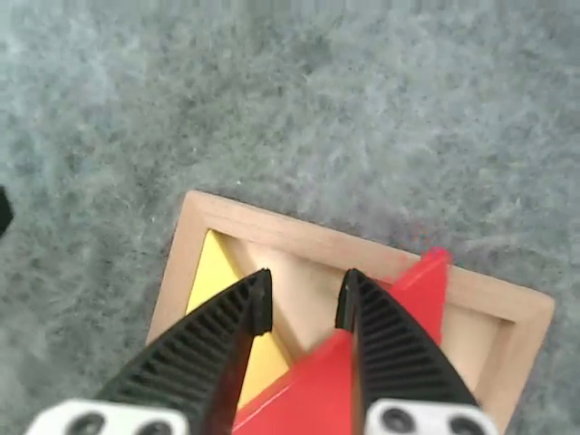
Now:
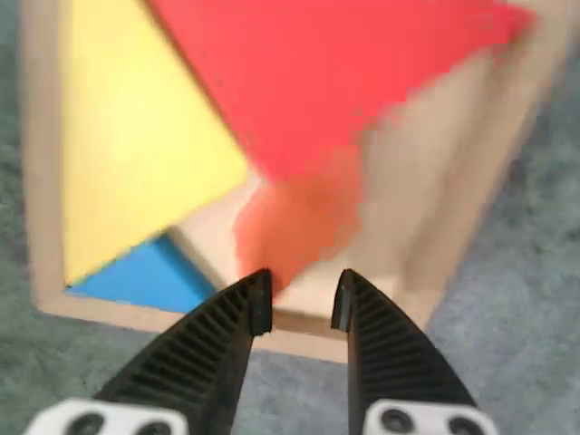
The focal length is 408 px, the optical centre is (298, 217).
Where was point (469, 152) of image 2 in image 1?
hidden
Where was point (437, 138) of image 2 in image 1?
hidden
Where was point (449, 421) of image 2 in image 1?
on the gripper
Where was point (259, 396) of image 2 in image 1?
out of view
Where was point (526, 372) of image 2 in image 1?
out of view
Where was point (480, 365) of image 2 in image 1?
out of view
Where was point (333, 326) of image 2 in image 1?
on the gripper
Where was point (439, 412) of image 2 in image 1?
on the gripper
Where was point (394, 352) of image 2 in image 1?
on the gripper
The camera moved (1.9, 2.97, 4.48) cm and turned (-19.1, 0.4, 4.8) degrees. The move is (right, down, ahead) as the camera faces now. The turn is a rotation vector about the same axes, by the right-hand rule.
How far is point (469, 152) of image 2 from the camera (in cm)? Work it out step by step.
Same point in image 1: hidden, so can't triangulate
Depth ≈ 11.1 cm
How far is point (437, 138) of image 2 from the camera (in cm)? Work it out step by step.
Same point in image 1: hidden, so can't triangulate
Depth ≈ 10.9 cm
